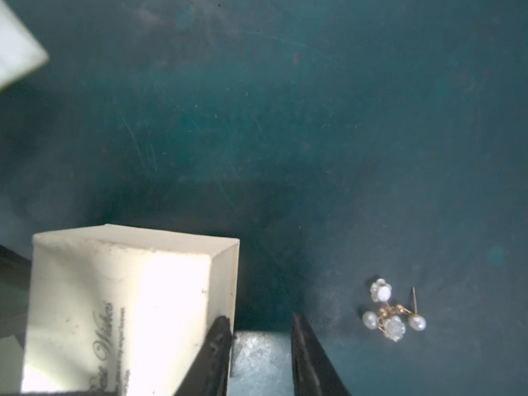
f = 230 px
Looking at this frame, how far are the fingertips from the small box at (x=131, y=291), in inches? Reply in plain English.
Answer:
The distance from the fingertips to the small box at (x=131, y=291) is 2.0 in.
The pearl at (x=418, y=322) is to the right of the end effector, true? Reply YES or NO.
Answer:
YES.
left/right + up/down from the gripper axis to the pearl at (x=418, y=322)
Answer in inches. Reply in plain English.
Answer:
The alignment correction needed for the pearl at (x=418, y=322) in the gripper's frame is 3.5 in to the right and 0.8 in down.
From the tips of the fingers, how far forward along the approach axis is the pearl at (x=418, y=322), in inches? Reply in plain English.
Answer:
The fingertips would come level with the pearl at (x=418, y=322) after a forward move of 0.8 in.
